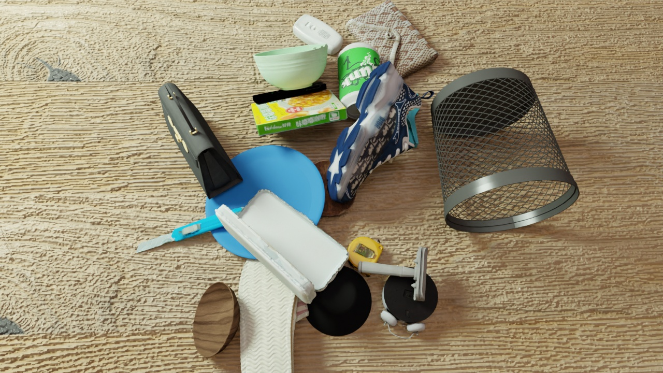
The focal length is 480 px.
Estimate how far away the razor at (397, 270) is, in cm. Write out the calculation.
Edges: (358, 270), (426, 270)
Actual span parallel to the image plane ≈ 11.7 cm
Apparent span = 426 - 358 = 68 px
Depth = focal length × actual span / apparent span = 480 × 11.7 / 68 = 82.6 cm
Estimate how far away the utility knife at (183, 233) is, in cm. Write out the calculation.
Edges: (140, 242), (240, 211)
Actual span parallel to the image plane ≈ 18.7 cm
Apparent span = √((240 - 140)² + (242 - 211)²) = 105 px
Depth = focal length × actual span / apparent span = 480 × 18.7 / 105 = 85.5 cm
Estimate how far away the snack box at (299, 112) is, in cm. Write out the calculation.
Edges: (254, 120), (341, 103)
Actual span parallel to the image plane ≈ 17.2 cm
Apparent span = √((341 - 254)² + (120 - 103)²) = 89 px
Depth = focal length × actual span / apparent span = 480 × 17.2 / 89 = 92.8 cm
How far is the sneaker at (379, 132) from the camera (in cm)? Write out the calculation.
Edges: (394, 66), (333, 201)
Actual span parallel to the image plane ≈ 27.1 cm
Apparent span = √((394 - 333)² + (201 - 66)²) = 148 px
Depth = focal length × actual span / apparent span = 480 × 27.1 / 148 = 87.9 cm
